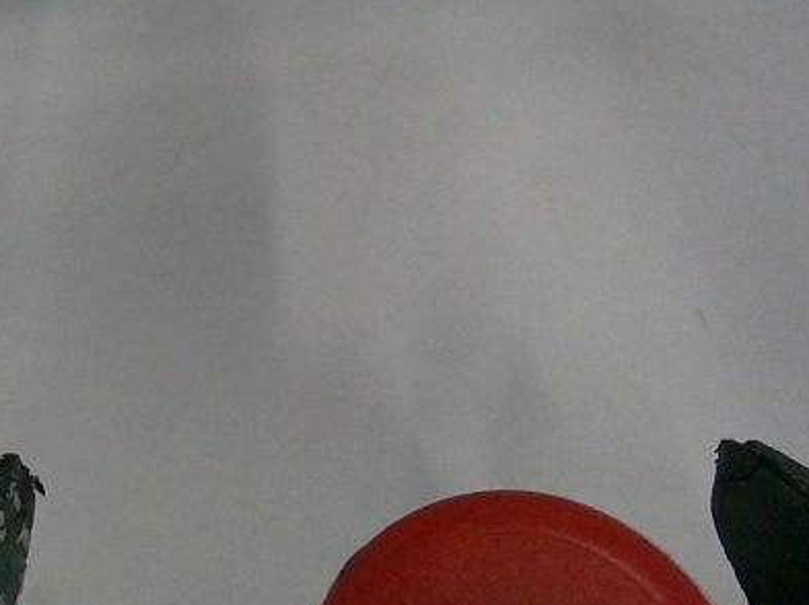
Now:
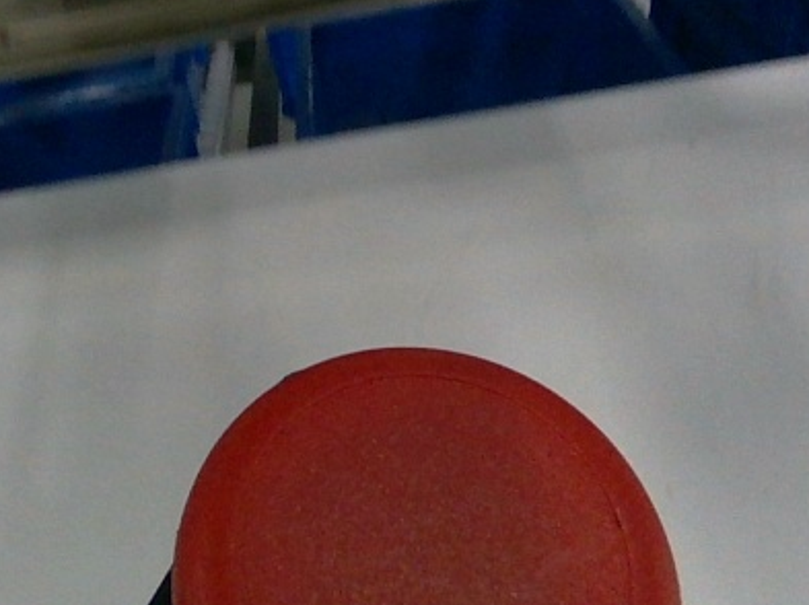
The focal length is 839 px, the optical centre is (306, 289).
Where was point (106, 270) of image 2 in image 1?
out of view
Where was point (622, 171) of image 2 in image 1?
out of view
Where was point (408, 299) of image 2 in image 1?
[363, 66]
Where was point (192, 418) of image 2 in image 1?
[70, 215]
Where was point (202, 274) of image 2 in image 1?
[100, 40]
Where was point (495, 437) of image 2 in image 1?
on the gripper
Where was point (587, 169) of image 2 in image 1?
out of view
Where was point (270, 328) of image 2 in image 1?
[181, 104]
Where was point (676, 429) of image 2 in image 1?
[714, 229]
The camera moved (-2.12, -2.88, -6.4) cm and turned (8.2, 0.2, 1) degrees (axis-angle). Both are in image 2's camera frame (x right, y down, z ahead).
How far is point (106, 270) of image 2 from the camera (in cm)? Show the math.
In image 1: out of view, so can't triangulate
Estimated depth ≈ 31.1 cm
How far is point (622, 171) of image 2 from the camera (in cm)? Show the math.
In image 1: out of view, so can't triangulate
Estimated depth ≈ 29.9 cm
